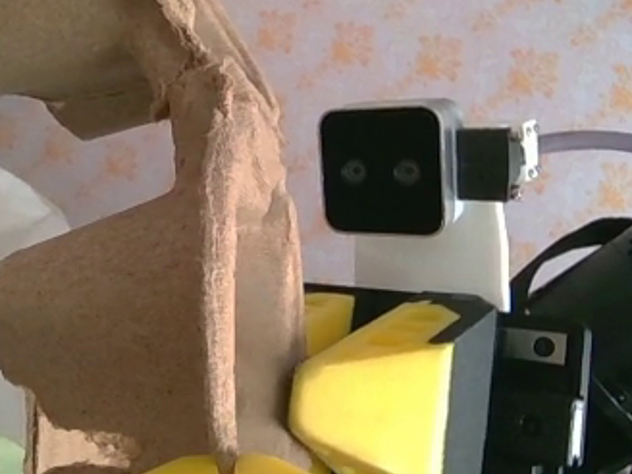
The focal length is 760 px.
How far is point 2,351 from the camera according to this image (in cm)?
10.9

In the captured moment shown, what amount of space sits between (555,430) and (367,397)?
0.085 metres

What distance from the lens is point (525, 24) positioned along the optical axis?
2.575 feet

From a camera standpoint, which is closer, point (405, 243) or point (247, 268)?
point (247, 268)

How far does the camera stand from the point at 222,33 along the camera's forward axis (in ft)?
0.358

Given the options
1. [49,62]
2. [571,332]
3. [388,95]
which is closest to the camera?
[49,62]

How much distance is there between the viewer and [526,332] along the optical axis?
0.759 ft

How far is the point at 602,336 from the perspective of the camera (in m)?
0.288

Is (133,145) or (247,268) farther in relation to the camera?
(133,145)

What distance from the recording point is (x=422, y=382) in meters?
0.165

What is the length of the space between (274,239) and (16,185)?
0.412 meters

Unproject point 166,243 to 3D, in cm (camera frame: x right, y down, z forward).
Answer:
(-1.9, 0.1, 9.4)

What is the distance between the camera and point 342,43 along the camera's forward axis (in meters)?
0.840

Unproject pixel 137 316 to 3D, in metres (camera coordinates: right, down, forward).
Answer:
(-0.023, 0.010, 0.096)

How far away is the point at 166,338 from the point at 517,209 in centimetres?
73.1

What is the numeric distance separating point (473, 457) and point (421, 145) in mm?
95

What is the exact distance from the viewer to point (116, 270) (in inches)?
3.86

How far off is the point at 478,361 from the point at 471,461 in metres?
0.024

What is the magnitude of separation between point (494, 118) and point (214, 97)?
0.725 metres

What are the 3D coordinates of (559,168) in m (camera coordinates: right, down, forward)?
(0.237, -0.068, 0.781)

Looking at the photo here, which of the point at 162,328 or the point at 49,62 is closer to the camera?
the point at 162,328

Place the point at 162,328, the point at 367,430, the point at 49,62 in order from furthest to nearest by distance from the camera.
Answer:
the point at 367,430, the point at 49,62, the point at 162,328

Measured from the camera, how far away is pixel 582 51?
77.0 cm
